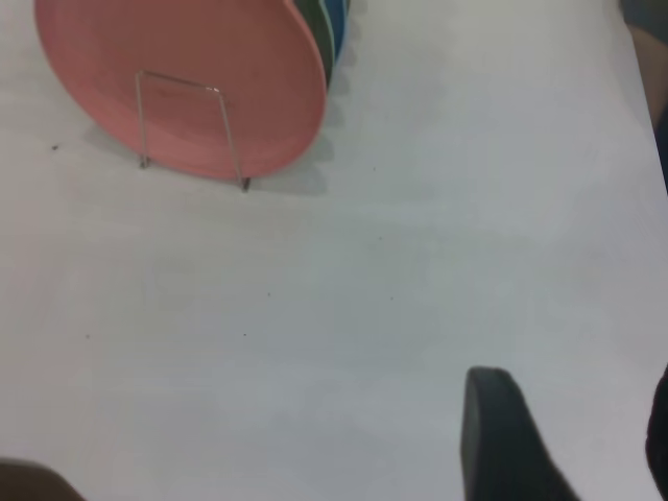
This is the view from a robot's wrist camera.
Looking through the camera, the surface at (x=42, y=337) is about 438 mm away.
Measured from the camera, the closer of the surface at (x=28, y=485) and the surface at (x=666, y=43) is the surface at (x=28, y=485).
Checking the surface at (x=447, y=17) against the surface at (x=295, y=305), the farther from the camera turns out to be the surface at (x=447, y=17).
